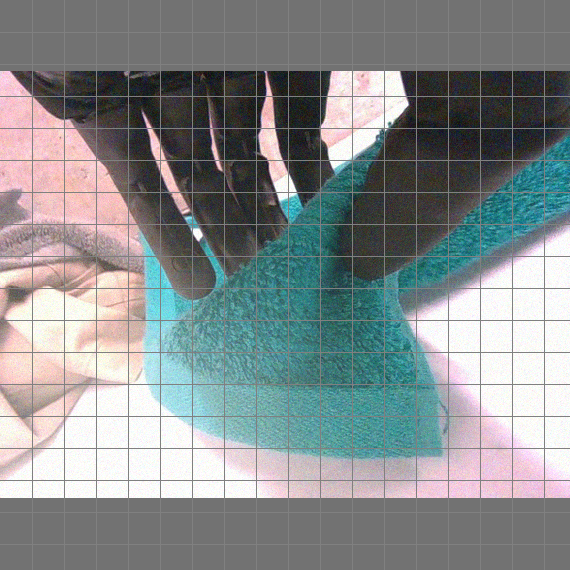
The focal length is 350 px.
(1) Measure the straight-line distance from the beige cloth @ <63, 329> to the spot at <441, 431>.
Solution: 23.4 centimeters
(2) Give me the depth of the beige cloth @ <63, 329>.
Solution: 23.2 centimeters
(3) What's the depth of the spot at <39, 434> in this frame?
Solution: 22.3 centimeters
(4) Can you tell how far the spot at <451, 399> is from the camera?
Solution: 11.8 centimeters
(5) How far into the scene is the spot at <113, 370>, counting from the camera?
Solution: 23.9 centimeters
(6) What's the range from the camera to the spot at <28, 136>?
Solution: 49.8 centimeters
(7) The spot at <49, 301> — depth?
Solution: 24.0 centimeters
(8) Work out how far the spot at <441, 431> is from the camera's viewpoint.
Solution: 11.1 centimeters
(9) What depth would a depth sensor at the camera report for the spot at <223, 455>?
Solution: 15.0 centimeters
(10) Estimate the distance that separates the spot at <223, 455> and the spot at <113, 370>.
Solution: 12.8 centimeters
